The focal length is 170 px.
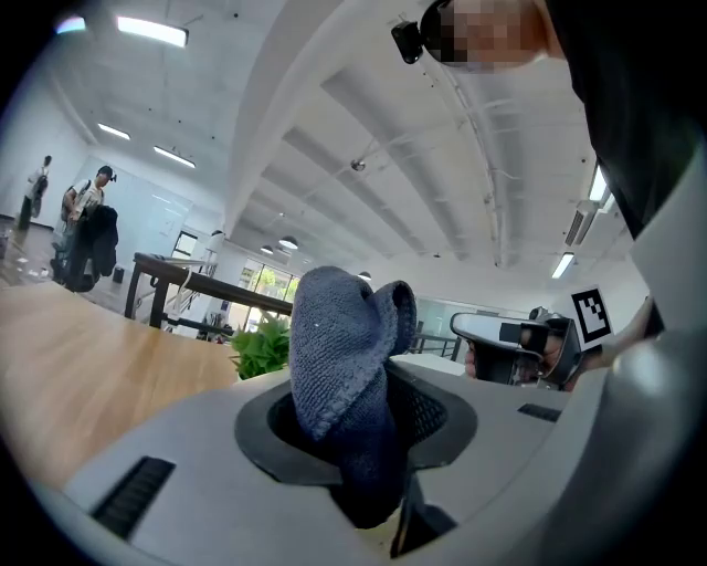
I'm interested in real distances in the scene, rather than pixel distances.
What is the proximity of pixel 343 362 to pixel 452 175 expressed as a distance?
325.6cm

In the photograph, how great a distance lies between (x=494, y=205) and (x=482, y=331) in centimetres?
326.1

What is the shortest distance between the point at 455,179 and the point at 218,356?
11.470 feet

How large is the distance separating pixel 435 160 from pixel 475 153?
0.699m

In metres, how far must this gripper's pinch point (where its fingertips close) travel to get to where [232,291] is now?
0.839

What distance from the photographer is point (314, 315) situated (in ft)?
0.256

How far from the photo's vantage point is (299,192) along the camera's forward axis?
3.753 metres

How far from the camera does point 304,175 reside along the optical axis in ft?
10.602

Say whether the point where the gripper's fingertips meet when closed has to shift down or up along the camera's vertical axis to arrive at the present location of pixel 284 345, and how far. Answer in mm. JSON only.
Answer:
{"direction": "down", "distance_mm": 81}

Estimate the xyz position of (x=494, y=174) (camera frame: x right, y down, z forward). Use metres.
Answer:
(1.981, -1.513, 1.669)

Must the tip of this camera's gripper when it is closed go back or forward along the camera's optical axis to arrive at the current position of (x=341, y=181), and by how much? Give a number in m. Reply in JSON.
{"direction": "forward", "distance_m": 3.037}

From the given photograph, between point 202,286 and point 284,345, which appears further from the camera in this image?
point 202,286

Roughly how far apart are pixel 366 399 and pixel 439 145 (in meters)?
2.940

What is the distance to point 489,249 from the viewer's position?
3627 millimetres

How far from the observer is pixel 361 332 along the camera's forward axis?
0.078m

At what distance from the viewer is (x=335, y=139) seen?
2.317 metres

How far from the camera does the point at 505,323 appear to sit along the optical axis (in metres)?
0.129

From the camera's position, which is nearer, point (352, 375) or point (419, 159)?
point (352, 375)

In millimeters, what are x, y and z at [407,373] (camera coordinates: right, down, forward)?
(31, 51, 85)

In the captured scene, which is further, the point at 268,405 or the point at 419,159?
the point at 419,159

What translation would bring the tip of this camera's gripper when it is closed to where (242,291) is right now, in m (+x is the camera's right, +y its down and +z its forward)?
(-0.557, -0.008, 0.637)

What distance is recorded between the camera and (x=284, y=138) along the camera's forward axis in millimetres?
2269

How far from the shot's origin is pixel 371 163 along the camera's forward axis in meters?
2.598

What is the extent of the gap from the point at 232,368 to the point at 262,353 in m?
0.344

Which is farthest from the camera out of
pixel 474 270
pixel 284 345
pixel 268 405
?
pixel 474 270

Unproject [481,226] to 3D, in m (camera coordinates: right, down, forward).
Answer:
(2.822, -1.234, 3.040)

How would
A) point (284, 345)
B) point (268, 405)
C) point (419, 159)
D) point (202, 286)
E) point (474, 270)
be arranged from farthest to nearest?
point (474, 270)
point (419, 159)
point (202, 286)
point (284, 345)
point (268, 405)
